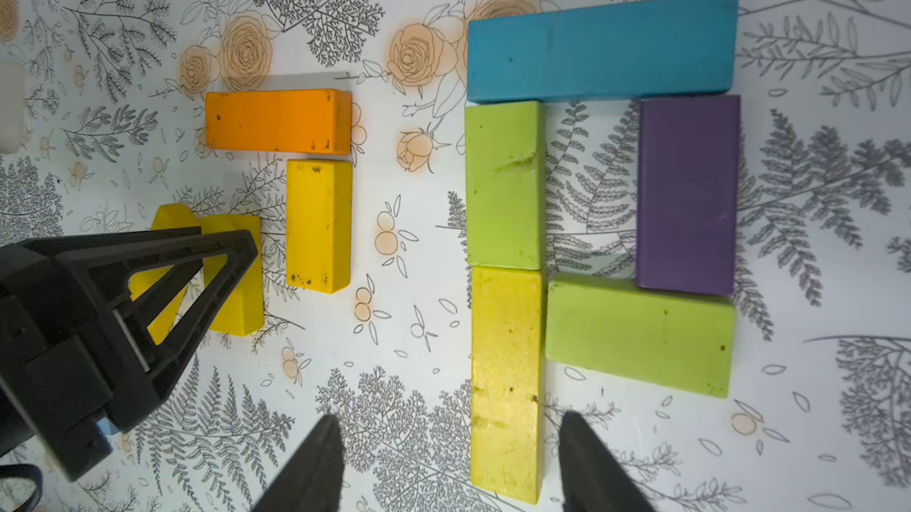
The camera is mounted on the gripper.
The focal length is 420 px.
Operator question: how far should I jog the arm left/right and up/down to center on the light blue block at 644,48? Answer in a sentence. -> Lining up the fingers on the light blue block at 644,48 means moving them 0.066 m to the right and 0.067 m up.
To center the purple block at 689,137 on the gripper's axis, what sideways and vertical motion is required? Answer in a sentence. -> Along its own axes, the gripper should go toward the purple block at 689,137 by 0.079 m to the right and 0.044 m up.
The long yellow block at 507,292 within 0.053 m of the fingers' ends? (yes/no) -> No.
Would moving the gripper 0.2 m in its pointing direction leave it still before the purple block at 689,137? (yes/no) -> No.
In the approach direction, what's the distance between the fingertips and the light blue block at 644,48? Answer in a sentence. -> The forward distance from the fingertips along the approach axis to the light blue block at 644,48 is 0.084 m.
